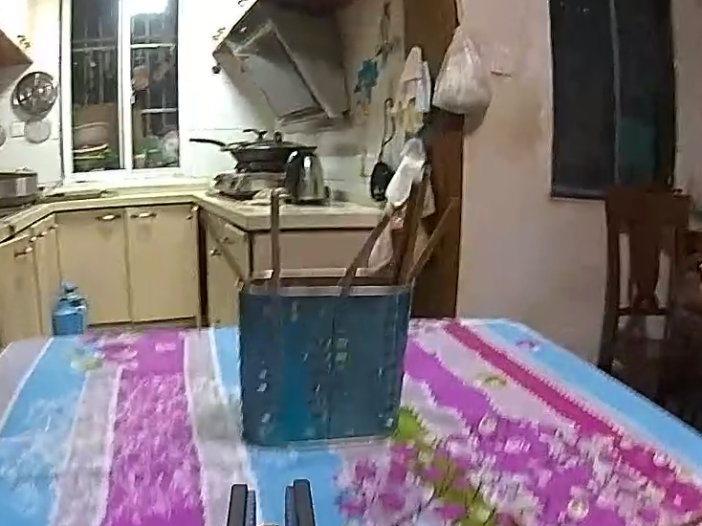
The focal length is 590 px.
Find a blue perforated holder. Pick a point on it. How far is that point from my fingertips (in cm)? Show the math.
Where the fingertips would meet: at (265, 499), depth ≈ 13.1 cm
Blue perforated holder: at (323, 361), depth ≈ 50.5 cm
Forward = object depth − fingertip depth = 50.5 − 13.1 = 37.4 cm
Right of the fingertips ≈ 5.0 cm
Down from the fingertips ≈ -2.1 cm
Straight-line distance = √(forward² + right² + down²) = √(37.4² + 5.0² + (-2.1)²) = 37.8 cm
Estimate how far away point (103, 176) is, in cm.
357.8
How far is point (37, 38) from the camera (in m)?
3.123
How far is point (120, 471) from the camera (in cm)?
48.5
